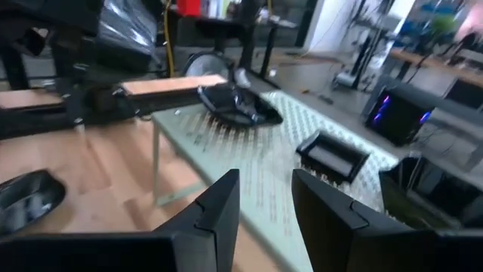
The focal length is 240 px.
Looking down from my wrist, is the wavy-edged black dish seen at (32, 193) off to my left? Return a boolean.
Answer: True
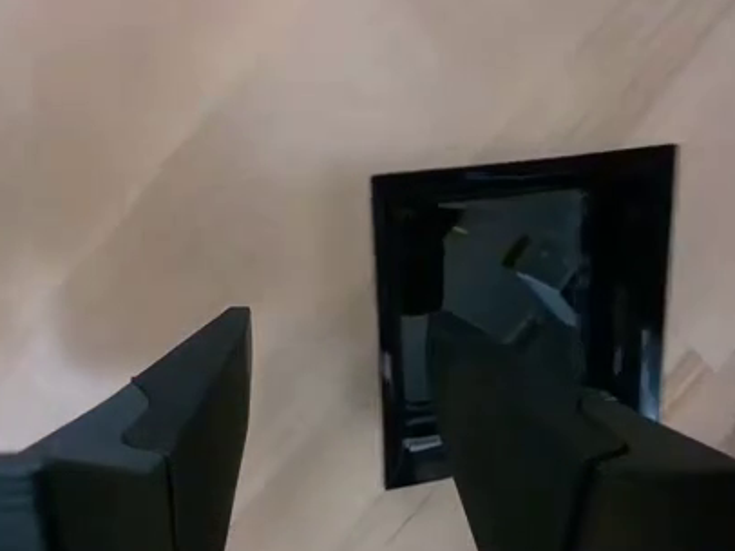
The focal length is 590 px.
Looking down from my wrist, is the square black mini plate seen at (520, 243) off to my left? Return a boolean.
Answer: False
